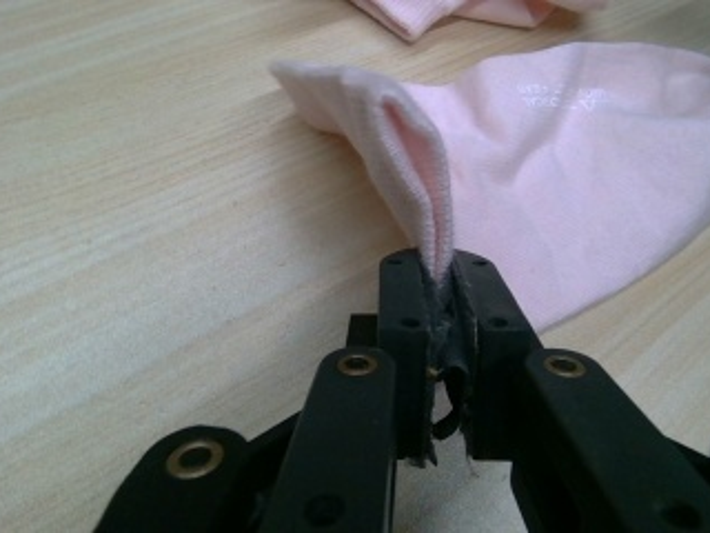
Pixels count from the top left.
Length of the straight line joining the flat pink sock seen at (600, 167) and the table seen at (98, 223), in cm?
About 13.3 cm.
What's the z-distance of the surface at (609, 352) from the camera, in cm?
The surface at (609, 352) sits about 12.0 cm away.
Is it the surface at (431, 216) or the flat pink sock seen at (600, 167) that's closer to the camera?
The surface at (431, 216) is closer to the camera.
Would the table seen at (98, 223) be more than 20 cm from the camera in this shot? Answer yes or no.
no
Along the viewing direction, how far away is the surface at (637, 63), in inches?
Looks like 6.1 in.
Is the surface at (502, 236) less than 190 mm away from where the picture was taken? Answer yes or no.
yes
